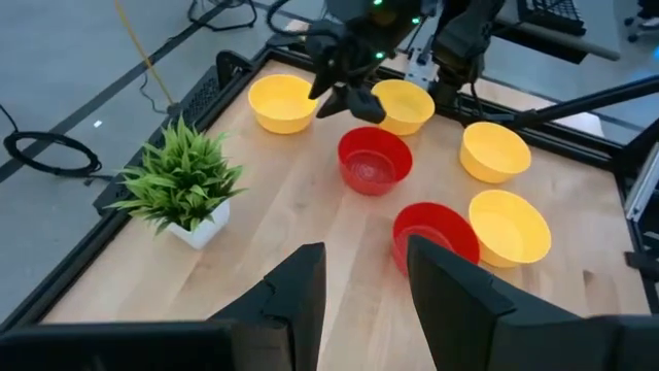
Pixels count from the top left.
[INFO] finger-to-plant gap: 0.287 m
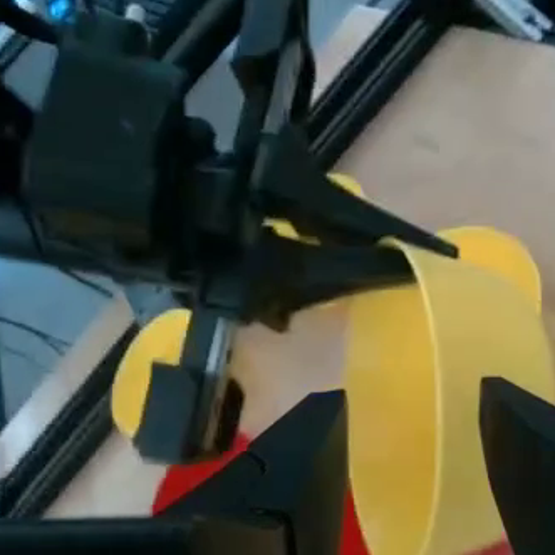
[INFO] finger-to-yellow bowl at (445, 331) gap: 0.066 m
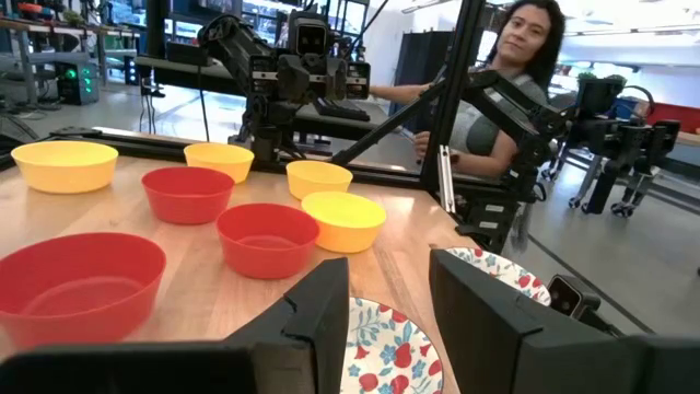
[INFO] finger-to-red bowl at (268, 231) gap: 0.372 m
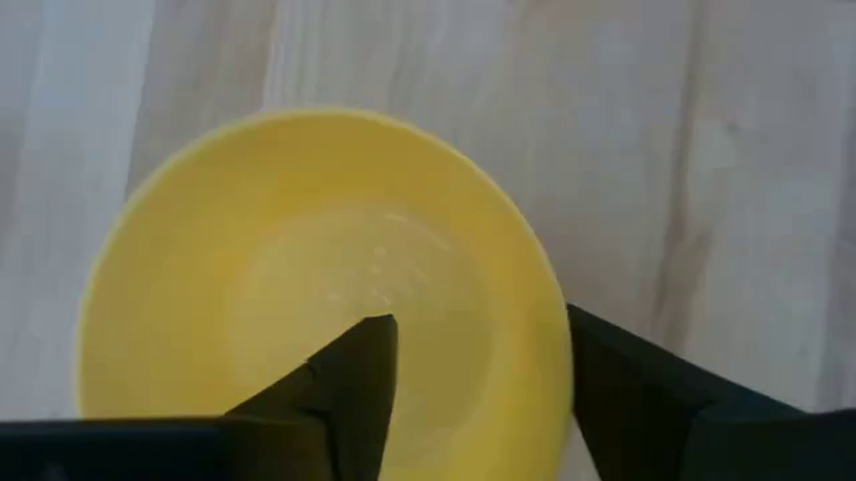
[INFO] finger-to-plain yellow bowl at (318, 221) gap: 0.054 m
